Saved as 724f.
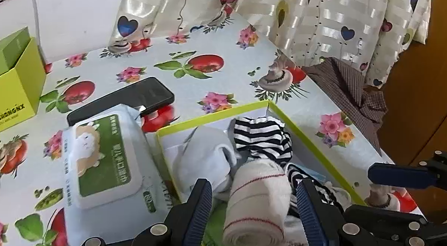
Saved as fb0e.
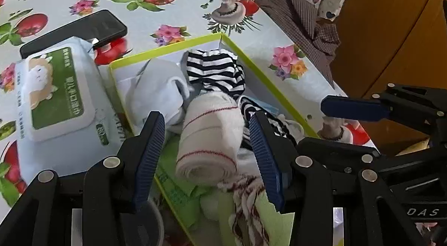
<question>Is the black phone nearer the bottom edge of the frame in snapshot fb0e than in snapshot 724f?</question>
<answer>No</answer>
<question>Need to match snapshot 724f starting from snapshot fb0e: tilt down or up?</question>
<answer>Up</answer>
